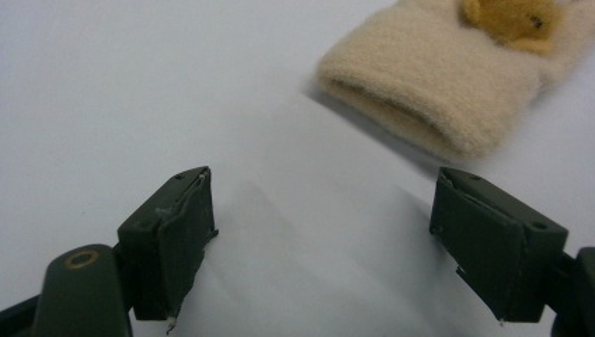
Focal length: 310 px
pixel of the cream glove: (435, 104)
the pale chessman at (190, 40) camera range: pale chessman not found
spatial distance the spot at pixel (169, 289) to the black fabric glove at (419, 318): not in the image
